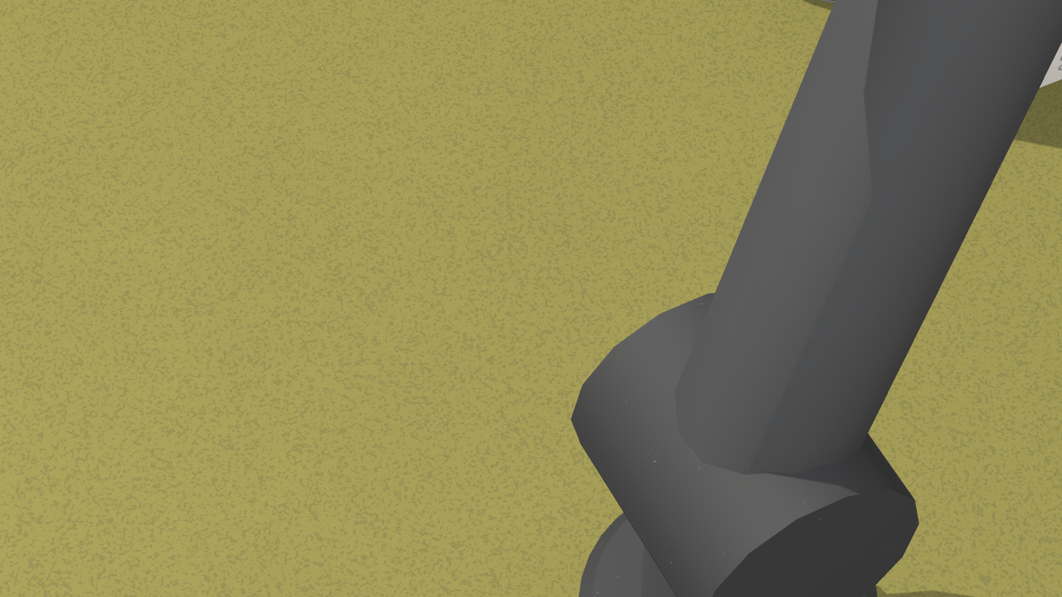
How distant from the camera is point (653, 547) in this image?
0.719 m

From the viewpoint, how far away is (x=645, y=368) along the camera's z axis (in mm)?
720

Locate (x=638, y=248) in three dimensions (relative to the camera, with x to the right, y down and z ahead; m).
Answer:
(0.035, -0.016, 0.906)

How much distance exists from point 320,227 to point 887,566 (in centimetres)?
25.8

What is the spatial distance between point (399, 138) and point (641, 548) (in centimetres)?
20.0

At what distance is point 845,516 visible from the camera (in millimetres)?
700

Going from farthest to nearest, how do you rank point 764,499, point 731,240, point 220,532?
point 731,240 > point 220,532 > point 764,499

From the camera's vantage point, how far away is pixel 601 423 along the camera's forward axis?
2.391ft

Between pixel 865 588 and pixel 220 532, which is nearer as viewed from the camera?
pixel 865 588

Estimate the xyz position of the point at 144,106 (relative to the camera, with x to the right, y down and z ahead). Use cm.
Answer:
(-13.1, -6.5, 94.2)

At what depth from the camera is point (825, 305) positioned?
65.2cm

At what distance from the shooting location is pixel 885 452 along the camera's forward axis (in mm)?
859

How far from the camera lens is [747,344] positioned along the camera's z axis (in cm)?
67.3

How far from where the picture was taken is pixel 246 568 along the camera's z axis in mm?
836

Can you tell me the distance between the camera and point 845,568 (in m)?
0.723

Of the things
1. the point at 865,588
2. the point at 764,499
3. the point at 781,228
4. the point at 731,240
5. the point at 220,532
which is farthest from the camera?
the point at 731,240

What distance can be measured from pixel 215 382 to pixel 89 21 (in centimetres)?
16.2

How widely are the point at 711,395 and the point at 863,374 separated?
0.136 ft

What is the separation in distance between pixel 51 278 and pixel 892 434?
275mm

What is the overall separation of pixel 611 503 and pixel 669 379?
13.9 centimetres

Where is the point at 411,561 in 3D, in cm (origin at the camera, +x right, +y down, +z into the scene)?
(-3.6, 7.9, 83.7)

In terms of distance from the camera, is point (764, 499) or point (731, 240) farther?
point (731, 240)

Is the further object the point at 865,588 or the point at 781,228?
the point at 865,588
